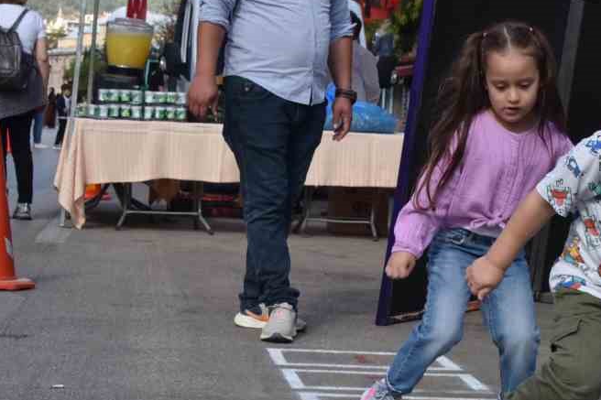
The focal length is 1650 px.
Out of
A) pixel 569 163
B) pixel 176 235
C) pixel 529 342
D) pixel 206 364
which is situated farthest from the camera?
pixel 176 235

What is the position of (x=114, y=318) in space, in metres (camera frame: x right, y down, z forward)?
(-0.86, 0.55, 7.78)

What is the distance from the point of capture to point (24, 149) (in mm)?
12738

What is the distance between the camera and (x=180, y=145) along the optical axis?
12577mm

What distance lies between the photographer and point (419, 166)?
21.5ft

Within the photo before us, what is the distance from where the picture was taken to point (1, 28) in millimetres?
12848

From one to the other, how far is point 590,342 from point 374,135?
28.1 feet

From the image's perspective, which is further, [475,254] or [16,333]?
[16,333]

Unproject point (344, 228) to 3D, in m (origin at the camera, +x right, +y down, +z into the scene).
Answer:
(0.37, 0.24, 13.92)

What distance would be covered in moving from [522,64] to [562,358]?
1.02m

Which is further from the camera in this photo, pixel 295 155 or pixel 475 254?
pixel 295 155

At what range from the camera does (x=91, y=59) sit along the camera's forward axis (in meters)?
13.2

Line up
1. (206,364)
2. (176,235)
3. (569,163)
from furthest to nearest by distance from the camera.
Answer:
(176,235) > (206,364) > (569,163)

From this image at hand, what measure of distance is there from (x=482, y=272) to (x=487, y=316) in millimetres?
860

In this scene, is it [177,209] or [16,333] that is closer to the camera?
[16,333]

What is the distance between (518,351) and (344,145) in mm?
7753

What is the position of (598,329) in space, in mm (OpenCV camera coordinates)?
(740, 323, 4053)

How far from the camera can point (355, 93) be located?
25.9 ft

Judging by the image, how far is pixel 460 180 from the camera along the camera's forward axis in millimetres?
4869

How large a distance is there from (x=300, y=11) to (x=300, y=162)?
70cm

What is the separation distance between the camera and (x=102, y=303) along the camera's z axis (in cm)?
830

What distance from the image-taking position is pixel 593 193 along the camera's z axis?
4.05 meters

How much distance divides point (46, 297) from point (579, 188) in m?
4.82
